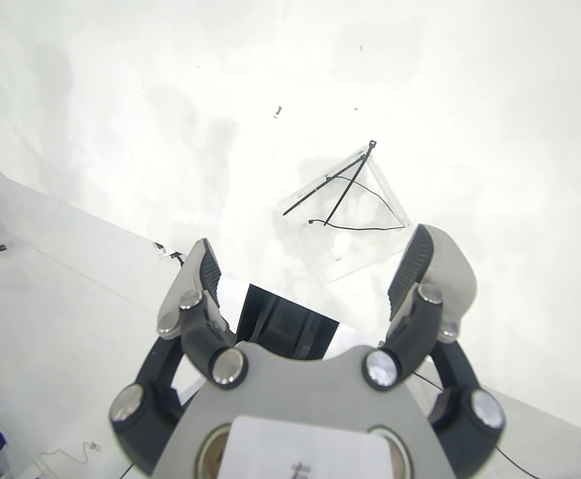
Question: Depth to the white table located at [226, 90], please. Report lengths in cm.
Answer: 21.5cm.

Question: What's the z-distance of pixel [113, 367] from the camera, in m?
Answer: 1.579m from the camera.

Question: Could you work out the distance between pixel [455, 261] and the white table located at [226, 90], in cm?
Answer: Just about 25.3cm.

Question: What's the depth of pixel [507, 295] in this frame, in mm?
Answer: That's 203mm.

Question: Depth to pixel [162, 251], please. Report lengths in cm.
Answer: Maybe 107.4cm.

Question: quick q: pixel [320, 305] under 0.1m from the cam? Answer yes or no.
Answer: no

